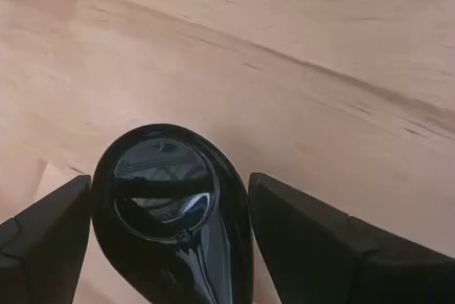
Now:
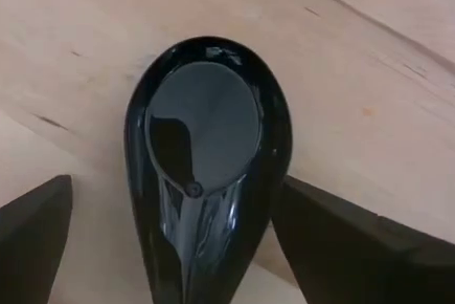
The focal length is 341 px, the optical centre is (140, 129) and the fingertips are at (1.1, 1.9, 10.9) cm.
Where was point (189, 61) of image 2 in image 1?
[140, 140]
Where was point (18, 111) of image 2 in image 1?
[60, 163]
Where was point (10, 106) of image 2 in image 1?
[56, 160]
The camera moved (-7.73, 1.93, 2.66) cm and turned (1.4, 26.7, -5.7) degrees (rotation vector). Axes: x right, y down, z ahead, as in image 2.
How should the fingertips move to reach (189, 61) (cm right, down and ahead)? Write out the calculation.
Same point in image 1: (140, 140)
Lens distortion: small
Corrected for the turn = (140, 140) rotated by (-1.4, -26.7, 5.7) degrees = (-33, 142)
Parallax in x = -33 - 189 = -222 px
Pixels from centre = -33 - 140 = -173 px
Depth = (focal length * move right - pixels from centre * move ahead) / parallax = (341 * (-7.73) - (-173) * 2.66) / (-222) = (-2635.93 - (-460.18)) / (-222) = -2175.75 / (-222) = 9.8 cm
Right of the camera = (x - centre x) * depth / focal length = (189 - 140) * 9.8 / 341 = 1.4 cm
Down from the camera = (y - centre y) * depth / focal length = (61 - 129) * 9.8 / 341 = -2.0 cm
From the fingertips = (right, down, depth) - fingertips = (1.4, -2.0, 9.8) - (1.1, 1.9, 10.9) = (0.3, -3.9, -1.1) cm
Between the fingers? no
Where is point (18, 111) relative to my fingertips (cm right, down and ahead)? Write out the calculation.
Same point in image 1: (60, 163)
Lens distortion: small
Corrected for the turn = (60, 163) rotated by (-1.4, -26.7, 5.7) degrees = (-150, 162)
Parallax in x = -150 - 18 = -168 px
Pixels from centre = -150 - 140 = -290 px
Depth = (focal length * move right - pixels from centre * move ahead) / parallax = (341 * (-7.73) - (-290) * 2.66) / (-168) = (-2635.93 - (-771.4)) / (-168) = -1864.53 / (-168) = 11.1 cm
Right of the camera = (x - centre x) * depth / focal length = (18 - 140) * 11.1 / 341 = -4.0 cm
Down from the camera = (y - centre y) * depth / focal length = (111 - 129) * 11.1 / 341 = -0.6 cm
From the fingertips = (right, down, depth) - fingertips = (-4.0, -0.6, 11.1) - (1.1, 1.9, 10.9) = (-5.1, -2.5, 0.2) cm
Between the fingers? no
